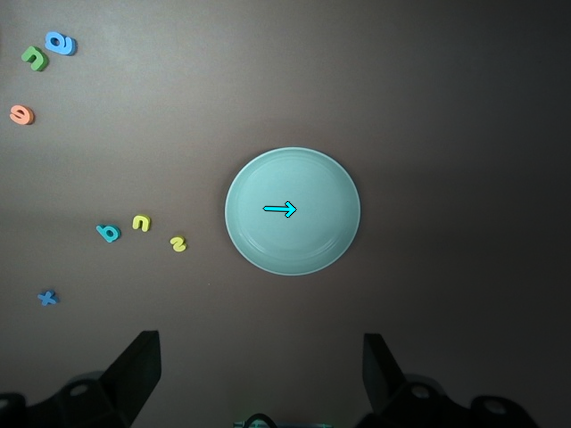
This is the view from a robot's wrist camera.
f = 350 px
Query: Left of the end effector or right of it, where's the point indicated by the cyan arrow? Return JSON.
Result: {"estimate": "right"}
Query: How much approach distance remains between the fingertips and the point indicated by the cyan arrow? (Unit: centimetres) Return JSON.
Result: {"estimate_cm": 36.8}
